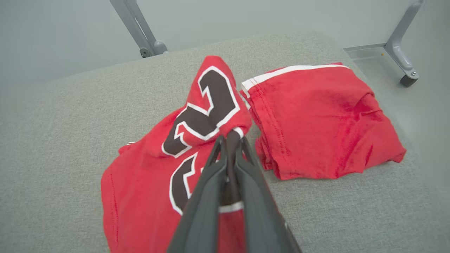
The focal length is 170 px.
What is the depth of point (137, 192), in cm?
16.3
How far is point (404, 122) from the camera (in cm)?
64.9
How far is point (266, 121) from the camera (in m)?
0.204
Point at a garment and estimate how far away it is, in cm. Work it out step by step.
Location: (328, 137)
Opposite edges: (309, 66), (338, 177)
Apparent size = √((338 − 309)² + (177 − 66)²) = 115 px
Physical size ≈ 14.9 cm
Depth = focal length × physical size ÷ apparent size = 170 × 14.9 ÷ 115 = 22.0 cm
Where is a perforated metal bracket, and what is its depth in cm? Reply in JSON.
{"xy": [152, 47], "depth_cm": 68.3}
